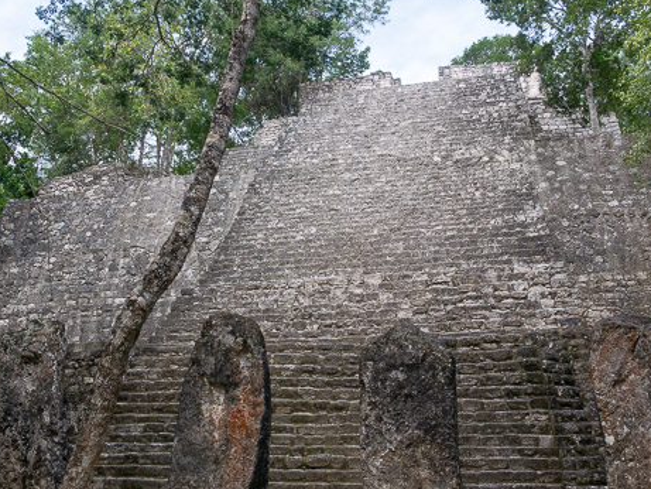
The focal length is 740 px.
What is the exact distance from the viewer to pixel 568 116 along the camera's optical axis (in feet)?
54.0

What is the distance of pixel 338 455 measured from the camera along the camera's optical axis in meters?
7.42

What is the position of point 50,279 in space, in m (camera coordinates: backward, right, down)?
(-14.40, -5.39, 0.68)

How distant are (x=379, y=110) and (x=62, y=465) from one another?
1371 cm

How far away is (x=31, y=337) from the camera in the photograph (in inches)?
233

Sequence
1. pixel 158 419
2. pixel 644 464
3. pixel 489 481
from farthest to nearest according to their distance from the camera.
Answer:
pixel 158 419 > pixel 489 481 > pixel 644 464

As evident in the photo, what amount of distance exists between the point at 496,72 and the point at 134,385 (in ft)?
42.7

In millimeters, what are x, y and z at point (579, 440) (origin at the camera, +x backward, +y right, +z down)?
(-7265, 2495, 1923)

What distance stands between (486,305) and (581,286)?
1484 millimetres

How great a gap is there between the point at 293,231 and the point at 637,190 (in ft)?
19.1

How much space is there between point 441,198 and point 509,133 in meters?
2.86

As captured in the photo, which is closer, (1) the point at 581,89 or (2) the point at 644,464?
(2) the point at 644,464

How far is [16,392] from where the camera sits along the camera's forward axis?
18.8 ft

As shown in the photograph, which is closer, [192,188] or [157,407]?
[192,188]

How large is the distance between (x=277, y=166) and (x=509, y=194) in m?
5.15

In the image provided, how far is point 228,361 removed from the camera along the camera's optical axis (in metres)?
5.51

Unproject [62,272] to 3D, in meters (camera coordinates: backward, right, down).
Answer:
(-14.45, -5.16, 0.54)

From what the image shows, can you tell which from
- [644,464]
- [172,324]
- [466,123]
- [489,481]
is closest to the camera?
[644,464]

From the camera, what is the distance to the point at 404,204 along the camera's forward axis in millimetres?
13528

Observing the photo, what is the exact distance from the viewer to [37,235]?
1550cm

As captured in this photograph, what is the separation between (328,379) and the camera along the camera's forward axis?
8.77 meters

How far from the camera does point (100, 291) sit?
541 inches

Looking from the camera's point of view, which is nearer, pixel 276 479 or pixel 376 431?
pixel 376 431
